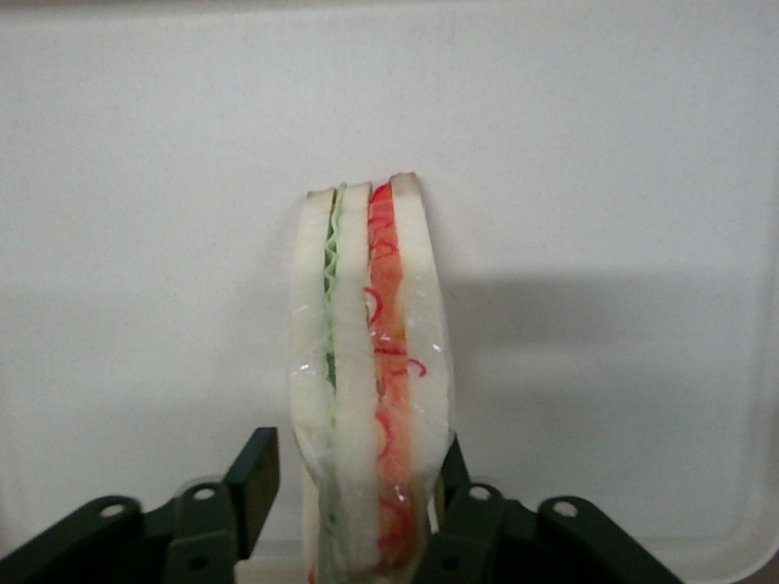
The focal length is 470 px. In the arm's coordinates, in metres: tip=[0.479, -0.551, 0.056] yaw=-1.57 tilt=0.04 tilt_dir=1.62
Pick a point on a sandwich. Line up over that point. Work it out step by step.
Sandwich: pixel (371, 378)
Going straight down, the gripper lands at: (357, 449)
Gap right in the image ≈ 0.007 m
Gap up in the image ≈ 0.034 m
Image right, in the arm's axes = (cos(yaw), sin(yaw)) = (cos(-1.57), sin(-1.57)) = (0.001, -1.000)
Image up, in the arm's axes = (-sin(yaw), cos(yaw)) = (1.000, 0.001)
Move = gap right × image right + gap up × image up = 0.007 × (0.001, -1.000) + 0.034 × (1.000, 0.001) = (0.034, -0.007) m
New position = tip + move = (0.479, -0.551) + (0.034, -0.007) = (0.513, -0.558) m
Length of the move = √(0.034² + (-0.007)²) = 0.035 m
Lined up before moving (within 0.02 m)? 0.035 ≥ 0.02, so no
